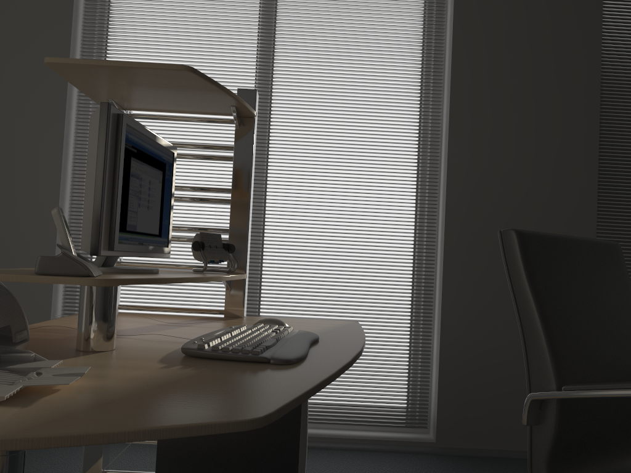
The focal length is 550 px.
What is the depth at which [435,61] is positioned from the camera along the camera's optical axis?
2.97m

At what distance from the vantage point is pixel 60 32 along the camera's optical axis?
2.86m

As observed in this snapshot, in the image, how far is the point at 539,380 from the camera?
3.83 feet

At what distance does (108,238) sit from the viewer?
136 cm

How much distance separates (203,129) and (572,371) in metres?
2.28

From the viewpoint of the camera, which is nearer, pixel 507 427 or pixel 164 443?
pixel 164 443

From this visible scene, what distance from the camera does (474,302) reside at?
2.84 m

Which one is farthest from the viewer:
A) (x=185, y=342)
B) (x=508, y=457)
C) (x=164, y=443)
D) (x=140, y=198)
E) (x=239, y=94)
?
(x=508, y=457)

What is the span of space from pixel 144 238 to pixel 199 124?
1.49 meters

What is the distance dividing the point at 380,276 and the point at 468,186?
0.66m

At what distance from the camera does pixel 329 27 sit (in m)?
2.98

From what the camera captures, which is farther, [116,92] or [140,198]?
[116,92]

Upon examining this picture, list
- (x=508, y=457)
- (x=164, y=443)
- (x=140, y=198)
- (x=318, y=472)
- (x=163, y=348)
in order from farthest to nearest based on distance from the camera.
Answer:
(x=508, y=457) > (x=318, y=472) > (x=164, y=443) > (x=140, y=198) > (x=163, y=348)

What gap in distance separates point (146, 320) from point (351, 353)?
750 millimetres

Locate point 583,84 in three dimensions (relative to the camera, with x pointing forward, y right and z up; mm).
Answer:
(2898, 1420, 805)

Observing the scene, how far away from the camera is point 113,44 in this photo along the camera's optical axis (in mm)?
2955

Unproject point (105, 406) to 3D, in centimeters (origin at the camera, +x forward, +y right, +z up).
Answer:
(76, -29, -24)

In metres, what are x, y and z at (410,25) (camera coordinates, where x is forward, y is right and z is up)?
(3.08, 0.54, 1.19)

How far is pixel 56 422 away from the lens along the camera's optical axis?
678 millimetres

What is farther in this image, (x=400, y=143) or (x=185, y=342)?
(x=400, y=143)

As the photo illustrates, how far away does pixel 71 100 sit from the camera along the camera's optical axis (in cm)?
290

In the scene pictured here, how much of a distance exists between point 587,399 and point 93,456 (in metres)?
1.62

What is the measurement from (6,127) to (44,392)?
248 centimetres
